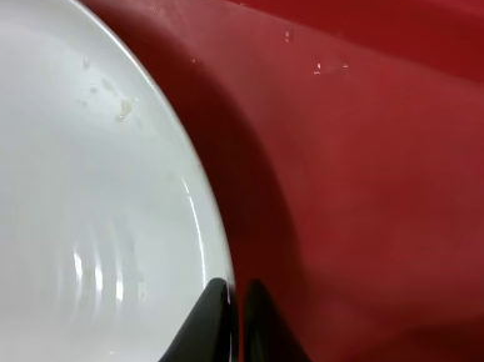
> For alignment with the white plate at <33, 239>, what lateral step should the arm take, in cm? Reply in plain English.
In the left-right direction, the white plate at <33, 239> is displaced from the claw by 6.4 cm left.
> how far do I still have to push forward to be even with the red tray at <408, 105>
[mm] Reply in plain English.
Only counting the approach direction, the red tray at <408, 105> is forward of the fingertip plane by 20 mm.
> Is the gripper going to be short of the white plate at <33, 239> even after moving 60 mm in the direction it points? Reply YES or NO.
NO
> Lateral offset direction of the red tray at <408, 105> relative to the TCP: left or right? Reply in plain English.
Relative to my fingers, the red tray at <408, 105> is on my right.
